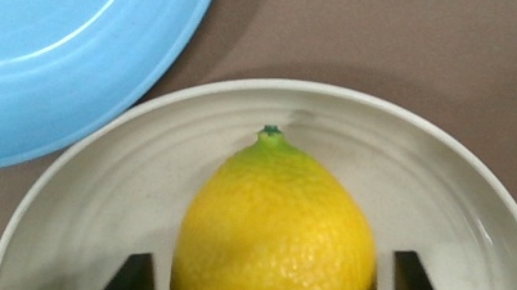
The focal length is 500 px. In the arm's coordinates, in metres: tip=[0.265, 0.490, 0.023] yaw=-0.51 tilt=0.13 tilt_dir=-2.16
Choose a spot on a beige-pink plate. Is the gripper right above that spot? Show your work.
Beige-pink plate: pixel (459, 199)
Spot straight below the gripper: (275, 266)
Error right in the picture ≈ 0.066 m
Error up in the picture ≈ 0.013 m
Picture right, in the arm's axes = (cos(yaw), sin(yaw)) = (cos(-0.51), sin(-0.51)) = (0.873, -0.488)
Picture up, in the arm's axes = (-sin(yaw), cos(yaw)) = (0.488, 0.873)
Move = error right * picture right + error up * picture up = 0.066 * (0.873, -0.488) + 0.013 * (0.488, 0.873) = (0.064, -0.021) m
Target = tip + move = (0.265, 0.490) + (0.064, -0.021) = (0.329, 0.469) m
Distance to move = sqrt(0.064^2 + (-0.021)^2) = 0.067 m
Lined up (within 0.02 m)? 0.067 >= 0.02, so no
